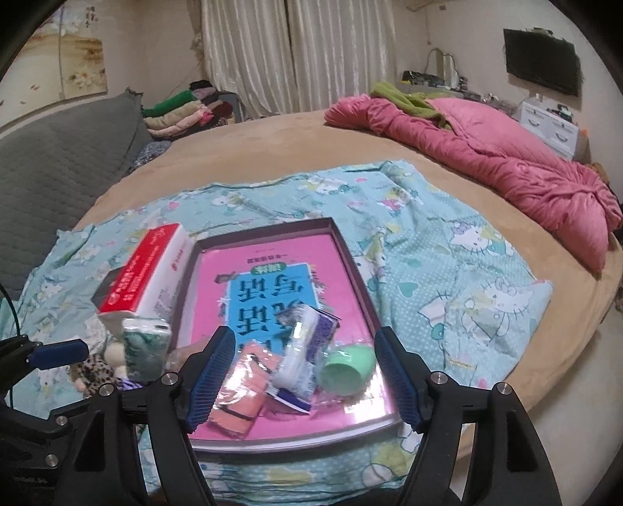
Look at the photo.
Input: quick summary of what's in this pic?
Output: A bedroom with a gripper in front of a bed, where a pink tray holding small packaged items sits on a light blue patterned cloth, with a pink comforter and a wall-mounted TV behind.
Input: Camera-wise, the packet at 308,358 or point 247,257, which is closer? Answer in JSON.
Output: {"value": "packet at 308,358"}
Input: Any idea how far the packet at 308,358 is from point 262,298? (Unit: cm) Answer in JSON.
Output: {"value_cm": 11.7}
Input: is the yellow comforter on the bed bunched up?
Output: The bunched-up comforter is pink, not yellow.
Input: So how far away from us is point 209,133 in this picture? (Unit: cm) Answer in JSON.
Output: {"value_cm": 135.2}
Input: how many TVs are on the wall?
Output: There is one TV on the wall.
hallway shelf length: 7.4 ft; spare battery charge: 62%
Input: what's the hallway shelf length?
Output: 7.4 ft
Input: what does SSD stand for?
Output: Solid-state drive
